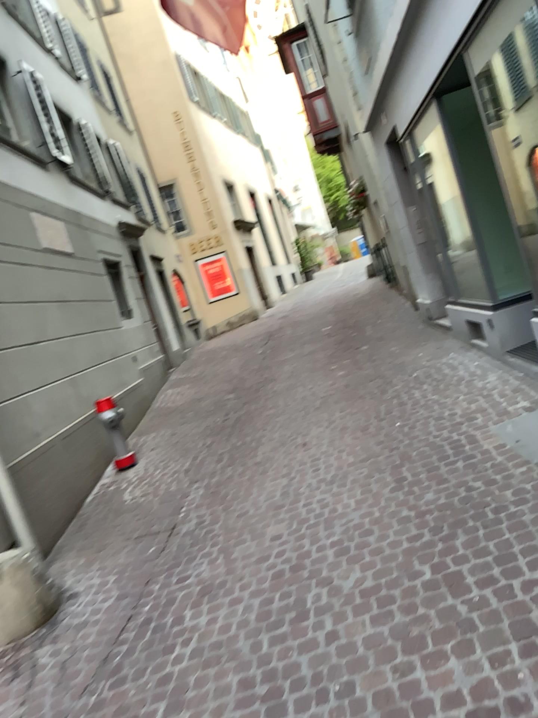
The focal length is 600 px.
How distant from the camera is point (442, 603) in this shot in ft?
7.91

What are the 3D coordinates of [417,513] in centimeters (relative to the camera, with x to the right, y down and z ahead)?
(78, 83, 319)

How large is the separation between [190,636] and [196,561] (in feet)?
2.56

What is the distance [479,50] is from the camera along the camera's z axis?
3.82 m

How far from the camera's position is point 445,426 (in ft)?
14.1

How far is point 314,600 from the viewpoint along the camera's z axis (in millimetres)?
2807

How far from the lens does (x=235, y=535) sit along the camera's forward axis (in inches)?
152

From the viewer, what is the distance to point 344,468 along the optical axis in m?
4.27

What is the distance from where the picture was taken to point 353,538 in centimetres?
322

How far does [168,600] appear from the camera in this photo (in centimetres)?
338

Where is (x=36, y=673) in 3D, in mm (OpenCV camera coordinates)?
(-1215, 1644, 3127)

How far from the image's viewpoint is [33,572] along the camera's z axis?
12.1 feet

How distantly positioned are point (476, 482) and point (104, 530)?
2911 mm

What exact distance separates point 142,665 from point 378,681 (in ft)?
4.20

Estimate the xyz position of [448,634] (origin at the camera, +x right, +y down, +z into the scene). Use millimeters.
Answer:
(665, 1032, 2242)
